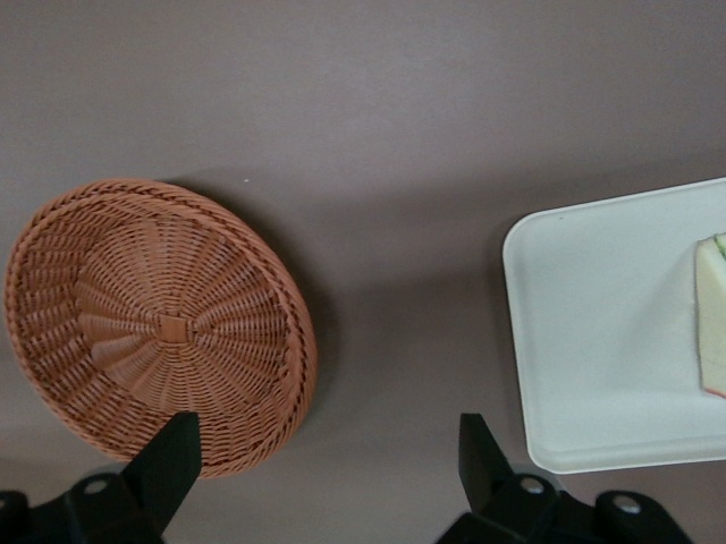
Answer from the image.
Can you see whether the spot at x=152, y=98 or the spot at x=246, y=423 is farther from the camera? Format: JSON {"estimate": "spot at x=246, y=423"}
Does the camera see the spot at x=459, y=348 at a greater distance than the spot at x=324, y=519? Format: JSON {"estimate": false}
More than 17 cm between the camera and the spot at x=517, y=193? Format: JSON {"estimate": true}
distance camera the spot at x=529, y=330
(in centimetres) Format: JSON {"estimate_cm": 40.0}
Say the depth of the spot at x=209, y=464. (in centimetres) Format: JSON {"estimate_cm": 43.2}
